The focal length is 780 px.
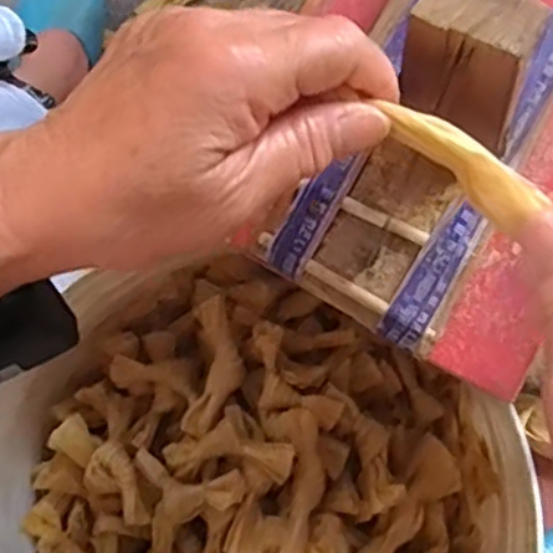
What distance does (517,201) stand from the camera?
243mm

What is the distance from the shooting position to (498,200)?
247mm

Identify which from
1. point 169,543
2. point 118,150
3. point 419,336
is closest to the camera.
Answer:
point 118,150

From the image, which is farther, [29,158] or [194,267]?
[194,267]

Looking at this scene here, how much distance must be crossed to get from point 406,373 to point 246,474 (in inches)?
4.60

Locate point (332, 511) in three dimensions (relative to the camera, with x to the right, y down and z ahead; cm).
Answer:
(3.2, 12.9, 45.7)

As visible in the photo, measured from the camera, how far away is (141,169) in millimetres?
229

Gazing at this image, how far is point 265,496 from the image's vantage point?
46.3 cm

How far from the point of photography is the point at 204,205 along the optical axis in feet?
0.770

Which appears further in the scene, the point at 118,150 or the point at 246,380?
the point at 246,380

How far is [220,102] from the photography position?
225 millimetres

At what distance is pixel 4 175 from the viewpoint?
0.793ft

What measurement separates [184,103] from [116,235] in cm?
4.5

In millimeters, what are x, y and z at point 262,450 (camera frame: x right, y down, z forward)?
(-6, 93, 443)

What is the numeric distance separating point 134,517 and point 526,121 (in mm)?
303

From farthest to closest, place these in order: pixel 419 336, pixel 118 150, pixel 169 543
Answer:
pixel 169 543 > pixel 419 336 > pixel 118 150

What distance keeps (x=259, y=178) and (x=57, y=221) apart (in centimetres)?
6.1

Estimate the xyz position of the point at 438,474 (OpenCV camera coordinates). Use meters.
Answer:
(0.093, 0.112, 0.461)

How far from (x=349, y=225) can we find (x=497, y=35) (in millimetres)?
103

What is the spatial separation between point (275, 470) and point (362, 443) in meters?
0.055

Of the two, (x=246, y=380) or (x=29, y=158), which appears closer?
(x=29, y=158)

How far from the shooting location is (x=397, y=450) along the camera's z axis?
486mm

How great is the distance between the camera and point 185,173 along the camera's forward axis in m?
0.228
